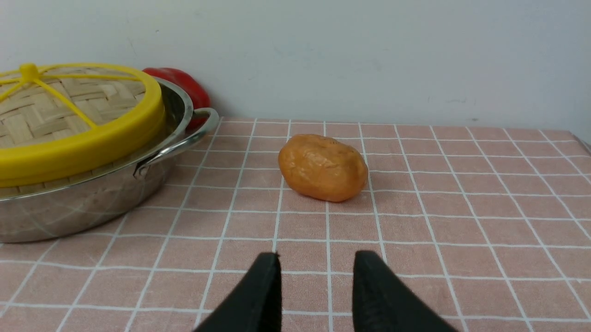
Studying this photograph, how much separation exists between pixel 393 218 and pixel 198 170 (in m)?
0.21

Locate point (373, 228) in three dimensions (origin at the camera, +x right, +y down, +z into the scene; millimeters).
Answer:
(60, 48, 365)

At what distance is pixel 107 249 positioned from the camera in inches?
14.00

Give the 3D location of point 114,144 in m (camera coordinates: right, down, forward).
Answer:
(-0.145, -0.023, 0.321)

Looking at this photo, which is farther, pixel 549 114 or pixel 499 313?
pixel 549 114

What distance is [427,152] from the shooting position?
0.47 m

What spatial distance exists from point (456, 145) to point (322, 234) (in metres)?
0.21

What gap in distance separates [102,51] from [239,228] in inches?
12.92

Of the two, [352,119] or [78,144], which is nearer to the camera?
[78,144]

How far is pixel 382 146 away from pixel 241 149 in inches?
6.48

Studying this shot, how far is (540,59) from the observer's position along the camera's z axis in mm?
499

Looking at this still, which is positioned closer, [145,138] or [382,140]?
[145,138]

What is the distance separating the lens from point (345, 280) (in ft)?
1.04

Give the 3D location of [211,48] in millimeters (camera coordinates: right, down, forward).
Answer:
(-115, -155, 521)

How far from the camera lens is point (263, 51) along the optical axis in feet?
1.70

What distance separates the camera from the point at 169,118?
1.367 feet

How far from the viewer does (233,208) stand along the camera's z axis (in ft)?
1.30

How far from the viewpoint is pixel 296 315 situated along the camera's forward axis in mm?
292

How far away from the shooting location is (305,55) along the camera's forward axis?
0.52m

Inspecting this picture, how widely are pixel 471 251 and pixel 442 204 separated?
0.208ft
